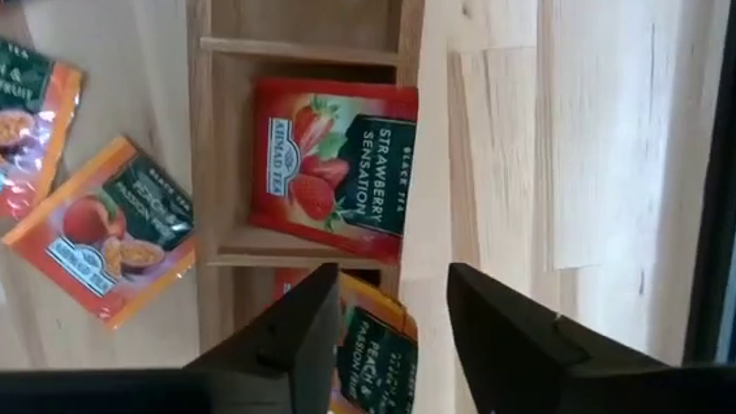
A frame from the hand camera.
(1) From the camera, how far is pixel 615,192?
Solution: The camera is separated from pixel 615,192 by 22.4 centimeters.
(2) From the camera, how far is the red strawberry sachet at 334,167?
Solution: The camera is separated from the red strawberry sachet at 334,167 by 16.6 centimeters.
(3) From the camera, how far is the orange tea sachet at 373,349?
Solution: The camera is separated from the orange tea sachet at 373,349 by 16.4 centimeters.
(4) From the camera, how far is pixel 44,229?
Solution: The camera is separated from pixel 44,229 by 19.0 centimeters.
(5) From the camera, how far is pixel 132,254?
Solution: The camera is separated from pixel 132,254 by 19.8 centimeters.
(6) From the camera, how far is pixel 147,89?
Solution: The camera is separated from pixel 147,89 by 18.4 centimeters.
